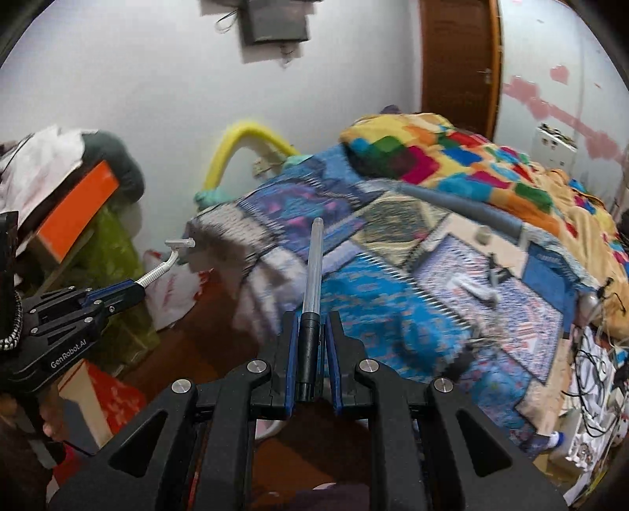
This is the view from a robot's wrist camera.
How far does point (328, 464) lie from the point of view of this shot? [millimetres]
501 mm
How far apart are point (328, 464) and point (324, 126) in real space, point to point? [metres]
1.760 m
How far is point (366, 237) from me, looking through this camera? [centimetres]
46.1 cm
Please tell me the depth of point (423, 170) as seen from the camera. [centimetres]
65.9 cm
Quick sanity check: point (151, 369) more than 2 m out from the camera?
no
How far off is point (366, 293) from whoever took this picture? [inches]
14.4 in
